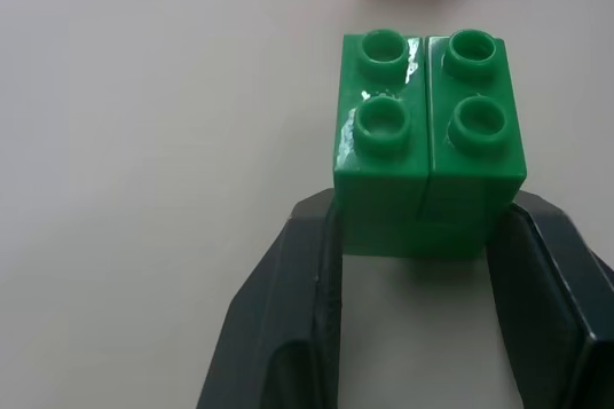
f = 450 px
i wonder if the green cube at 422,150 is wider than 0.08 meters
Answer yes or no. No.
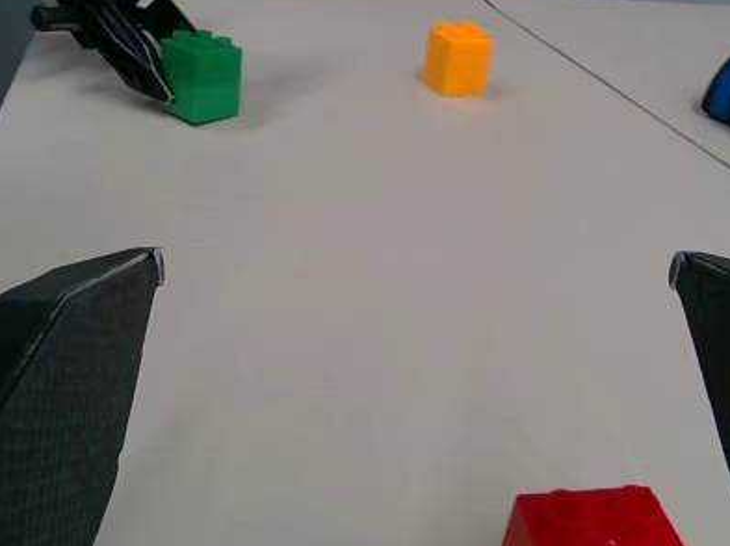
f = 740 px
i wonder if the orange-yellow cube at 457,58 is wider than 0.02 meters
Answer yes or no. Yes.
